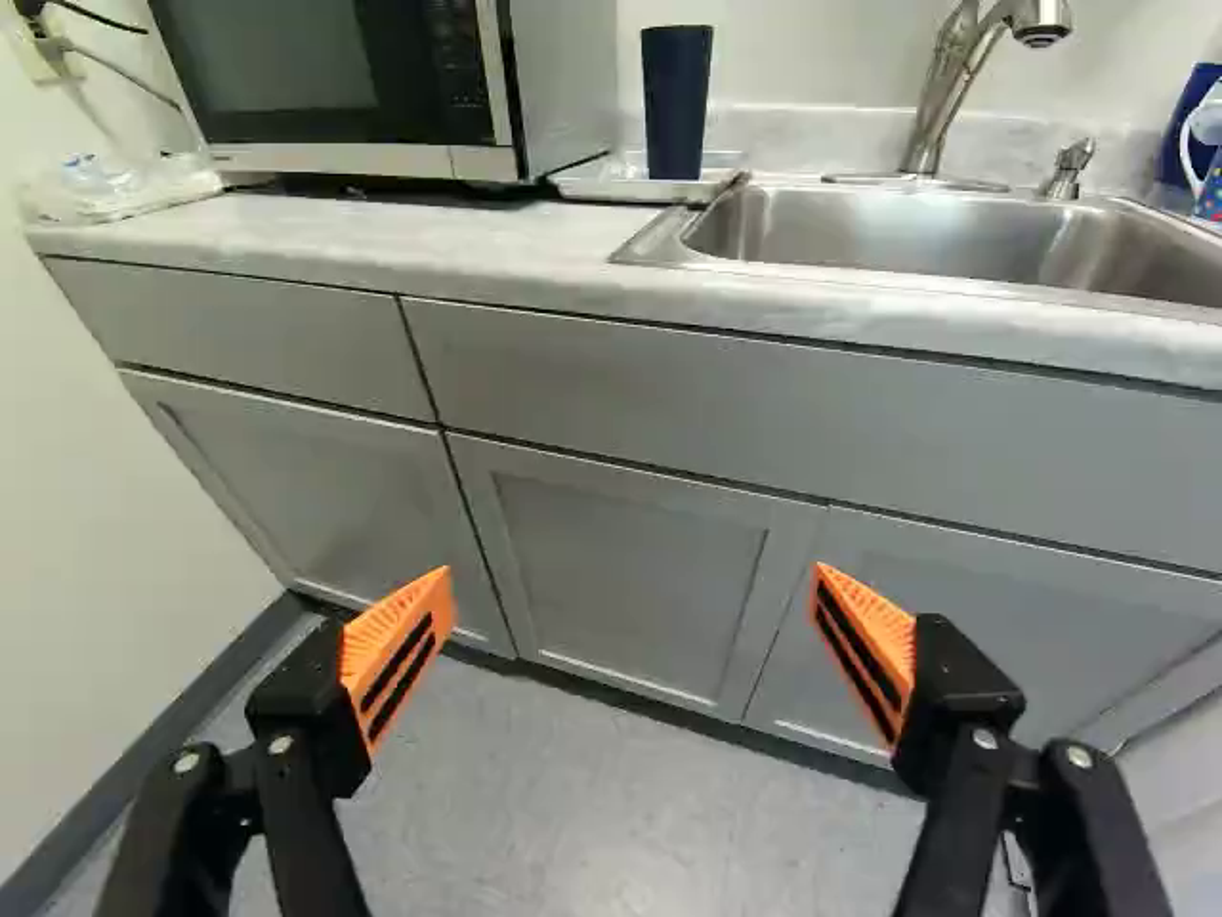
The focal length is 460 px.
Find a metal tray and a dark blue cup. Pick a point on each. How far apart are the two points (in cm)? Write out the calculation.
Metal tray: pixel (625, 163), depth ~ 78.4 cm
Dark blue cup: pixel (676, 52), depth ~ 51.2 cm
Difference in the image plane ~ 8.3 cm
Depth difference = 78.4 - 51.2 = 27.2 cm
Straight-line distance = sqrt(difference in the image plane**2 + depth difference**2) = sqrt(8.3**2 + 27.2**2) = 28.4 cm
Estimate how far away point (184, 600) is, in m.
0.829
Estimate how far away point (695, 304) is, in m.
0.368
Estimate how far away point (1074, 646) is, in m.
0.500
